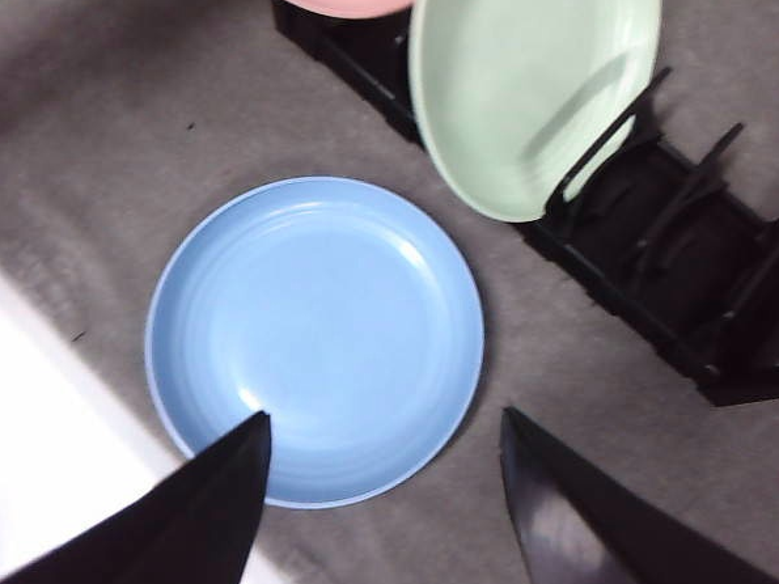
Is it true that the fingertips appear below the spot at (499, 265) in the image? yes
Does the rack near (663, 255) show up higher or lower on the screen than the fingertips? higher
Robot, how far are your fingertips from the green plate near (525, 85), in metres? 0.310
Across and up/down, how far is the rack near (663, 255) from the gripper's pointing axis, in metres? 0.182 right, 0.050 down
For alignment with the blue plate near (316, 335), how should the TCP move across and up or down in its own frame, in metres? 0.044 left, 0.091 down
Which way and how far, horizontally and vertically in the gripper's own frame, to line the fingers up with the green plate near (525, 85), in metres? 0.089 right, 0.056 up
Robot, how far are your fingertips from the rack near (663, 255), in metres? 0.327
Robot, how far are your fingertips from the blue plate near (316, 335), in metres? 0.254
